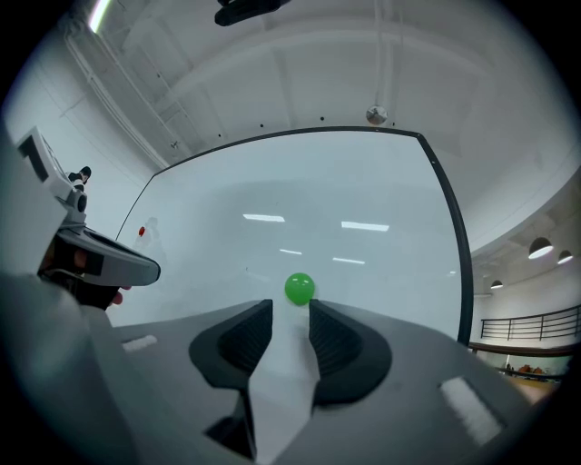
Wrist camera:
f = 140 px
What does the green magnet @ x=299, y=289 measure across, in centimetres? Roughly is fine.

around 3 cm

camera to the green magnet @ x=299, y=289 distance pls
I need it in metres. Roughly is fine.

around 0.13 m

